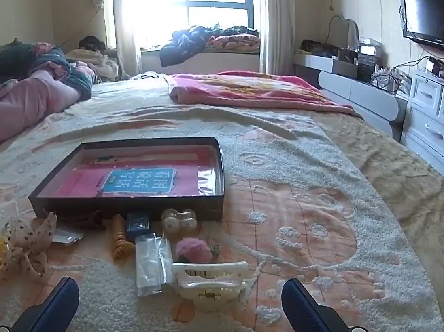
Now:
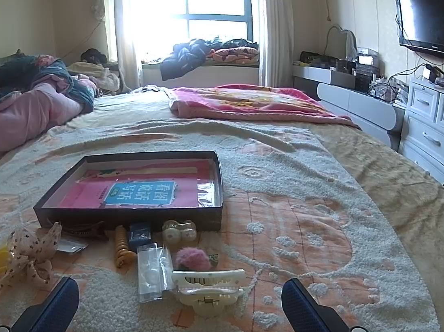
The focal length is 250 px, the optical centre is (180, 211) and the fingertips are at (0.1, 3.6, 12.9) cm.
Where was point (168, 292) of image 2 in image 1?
[167, 285]
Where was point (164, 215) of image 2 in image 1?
[164, 204]
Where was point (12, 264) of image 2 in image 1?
[6, 257]
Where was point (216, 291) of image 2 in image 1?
[218, 285]
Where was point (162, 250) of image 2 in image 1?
[161, 240]
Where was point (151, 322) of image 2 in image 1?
[150, 317]
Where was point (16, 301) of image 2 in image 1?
[11, 294]
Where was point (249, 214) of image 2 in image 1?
[251, 203]
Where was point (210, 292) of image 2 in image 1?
[212, 286]
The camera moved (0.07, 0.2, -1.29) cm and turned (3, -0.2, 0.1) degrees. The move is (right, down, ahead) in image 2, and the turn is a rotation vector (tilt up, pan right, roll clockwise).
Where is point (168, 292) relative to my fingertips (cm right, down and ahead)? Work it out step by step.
In image 1: (167, 285)
Lens distortion: small
Corrected for the turn = (167, 285) rotated by (-3, 0.2, -0.1) degrees = (168, 299)
Parallax in y = 299 − 292 = 7 px, too small to triangulate
Depth by eye ≈ 24.1 cm
Right of the camera ≈ -1.2 cm
Down from the camera ≈ 8.1 cm
From the fingertips = (right, down, depth) − fingertips = (-1.2, 8.1, 24.1) − (0.1, 3.6, 12.9) = (-1.3, 4.5, 11.2) cm
Between the fingers? no
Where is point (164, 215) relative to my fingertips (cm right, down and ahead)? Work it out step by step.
In image 1: (164, 204)
Lens distortion: small
Corrected for the turn = (164, 204) rotated by (-3, 0.2, -0.1) degrees = (165, 217)
Parallax in y = 217 − 215 = 2 px, too small to triangulate
Depth by eye ≈ 33.8 cm
Right of the camera = (x − centre x) × depth / focal length = (164 − 180) × 33.8 / 250 = -2.2 cm
Down from the camera = (y − centre y) × depth / focal length = (215 − 211) × 33.8 / 250 = 0.5 cm
From the fingertips = (right, down, depth) − fingertips = (-2.2, 0.5, 33.8) − (0.1, 3.6, 12.9) = (-2.3, -3.1, 20.9) cm
Between the fingers? no
